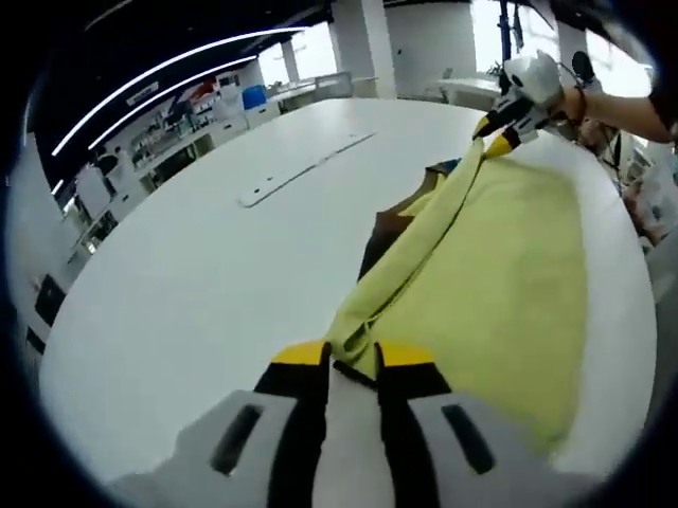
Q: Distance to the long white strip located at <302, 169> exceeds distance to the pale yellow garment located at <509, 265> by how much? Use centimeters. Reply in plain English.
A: Around 18.5 cm deeper.
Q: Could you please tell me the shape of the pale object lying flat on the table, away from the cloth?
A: Long and thin
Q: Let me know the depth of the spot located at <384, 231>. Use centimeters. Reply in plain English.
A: Its depth is about 20.3 cm.
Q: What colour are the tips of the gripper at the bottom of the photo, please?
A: Yellow
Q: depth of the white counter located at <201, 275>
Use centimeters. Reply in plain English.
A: 21.0 cm or so.
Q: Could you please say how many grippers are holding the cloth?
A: Two grippers are holding the cloth.
